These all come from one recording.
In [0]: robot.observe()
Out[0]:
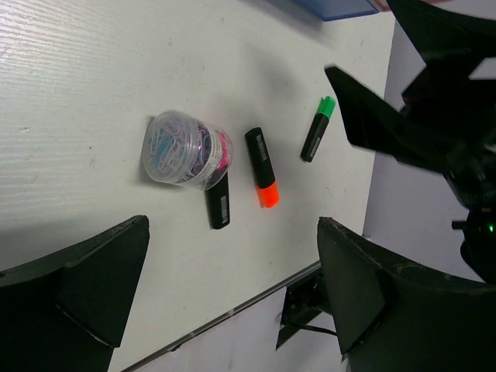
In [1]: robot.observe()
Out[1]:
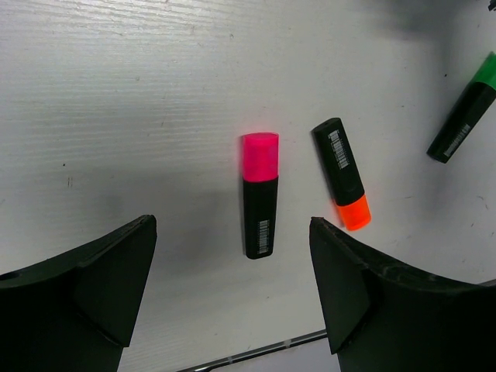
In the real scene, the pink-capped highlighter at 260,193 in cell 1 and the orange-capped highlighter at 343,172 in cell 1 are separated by 2.9 inches, point to point.
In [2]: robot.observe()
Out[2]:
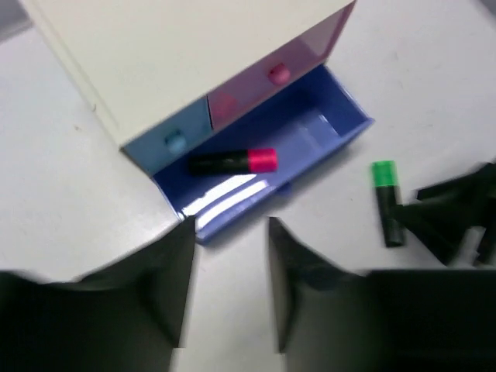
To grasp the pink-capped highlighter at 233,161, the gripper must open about 1.1 inches.
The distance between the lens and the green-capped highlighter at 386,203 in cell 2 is 14.2 inches.
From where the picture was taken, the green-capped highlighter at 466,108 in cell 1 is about 10.7 inches away.
